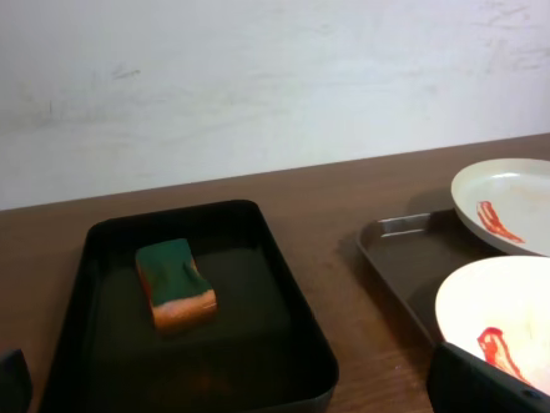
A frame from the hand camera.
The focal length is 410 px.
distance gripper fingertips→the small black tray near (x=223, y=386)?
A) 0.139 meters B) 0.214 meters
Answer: B
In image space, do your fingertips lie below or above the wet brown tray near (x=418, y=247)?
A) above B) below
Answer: B
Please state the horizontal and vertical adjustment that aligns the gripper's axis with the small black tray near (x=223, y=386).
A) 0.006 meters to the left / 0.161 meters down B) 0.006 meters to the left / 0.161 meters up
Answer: A
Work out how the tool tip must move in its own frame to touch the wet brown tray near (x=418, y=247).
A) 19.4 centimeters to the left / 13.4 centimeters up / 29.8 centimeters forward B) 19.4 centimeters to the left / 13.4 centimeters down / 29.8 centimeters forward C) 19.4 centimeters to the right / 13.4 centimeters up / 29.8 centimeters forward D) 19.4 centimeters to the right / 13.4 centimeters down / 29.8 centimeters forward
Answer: D
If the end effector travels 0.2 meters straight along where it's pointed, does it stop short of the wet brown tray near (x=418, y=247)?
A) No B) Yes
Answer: B
